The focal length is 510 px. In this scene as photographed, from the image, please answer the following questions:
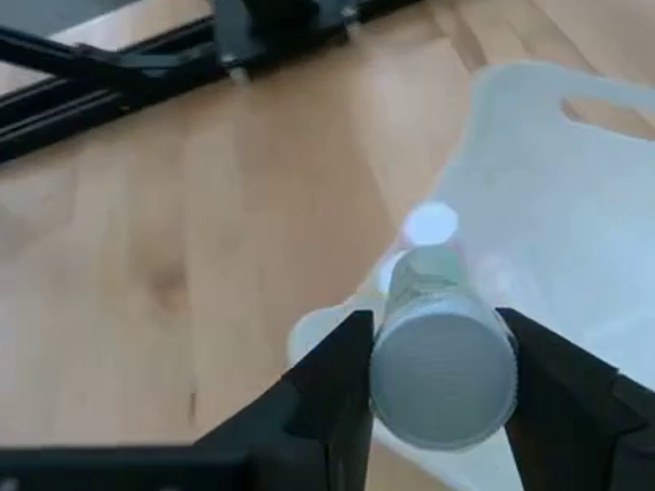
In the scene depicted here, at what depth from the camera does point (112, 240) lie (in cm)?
40.2

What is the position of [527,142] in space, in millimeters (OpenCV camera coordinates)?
(118, -60, 289)

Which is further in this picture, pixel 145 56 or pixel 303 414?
pixel 145 56

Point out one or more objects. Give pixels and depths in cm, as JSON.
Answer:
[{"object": "pale teal bottle", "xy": [439, 363], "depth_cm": 8.5}]

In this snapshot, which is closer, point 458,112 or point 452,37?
point 458,112

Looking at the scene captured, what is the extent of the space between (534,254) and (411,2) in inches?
10.94

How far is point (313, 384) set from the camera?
0.072m

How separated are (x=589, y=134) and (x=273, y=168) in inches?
8.73

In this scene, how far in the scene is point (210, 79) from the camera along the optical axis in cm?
47.0

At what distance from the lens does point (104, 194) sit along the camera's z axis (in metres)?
0.433

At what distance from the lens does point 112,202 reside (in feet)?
1.397

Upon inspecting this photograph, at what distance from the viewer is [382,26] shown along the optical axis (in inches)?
17.40

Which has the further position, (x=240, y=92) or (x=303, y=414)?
(x=240, y=92)

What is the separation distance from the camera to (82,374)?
0.345 m

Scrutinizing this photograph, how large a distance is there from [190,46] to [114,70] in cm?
7.6

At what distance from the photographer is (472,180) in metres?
0.305

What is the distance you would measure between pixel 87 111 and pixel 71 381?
0.249m

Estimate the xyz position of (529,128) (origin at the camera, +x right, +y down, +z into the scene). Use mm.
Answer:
(116, -67, 281)
